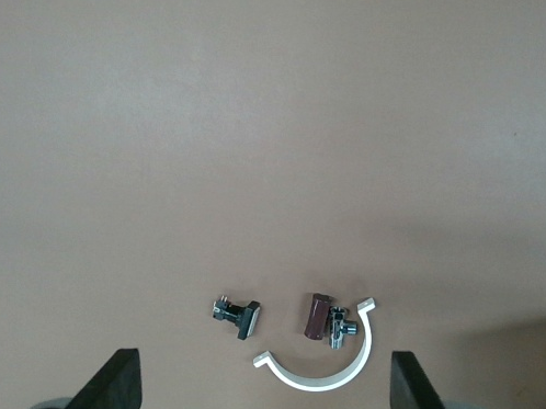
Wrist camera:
the depth at the spot at pixel (455, 47)? Reply in plain English.
That's 56.8 cm.
Need depth of the spot at pixel (53, 326) from the camera. Reply in plain English.
About 66.2 cm.
what depth is the spot at pixel (93, 207) at
Reply in plain English.
I'd say 63.5 cm.
camera to the spot at pixel (49, 393) longer than camera to the spot at pixel (536, 216)? Return a boolean.
true
Compute the depth of the spot at pixel (195, 190) in camera coordinates. Reply in plain English.
That's 62.0 cm.
